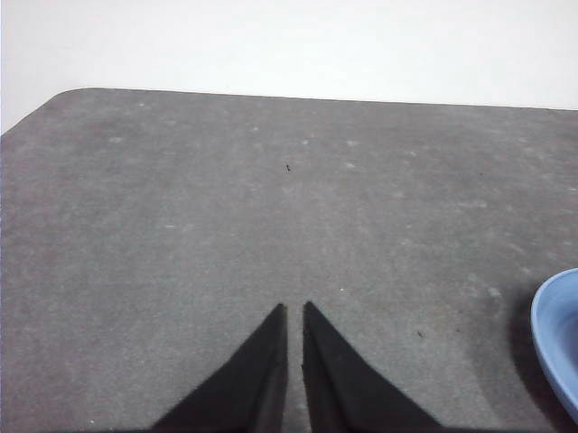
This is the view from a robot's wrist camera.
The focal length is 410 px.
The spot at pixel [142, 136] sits fifty-three centimetres from the camera.
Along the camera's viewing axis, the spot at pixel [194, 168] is forty-six centimetres out.
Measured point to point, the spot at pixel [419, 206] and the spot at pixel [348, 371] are thirty-seven centimetres apart.
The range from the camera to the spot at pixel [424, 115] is sixty-nine centimetres.
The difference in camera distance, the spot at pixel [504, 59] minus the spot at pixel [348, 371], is sixty-four centimetres.
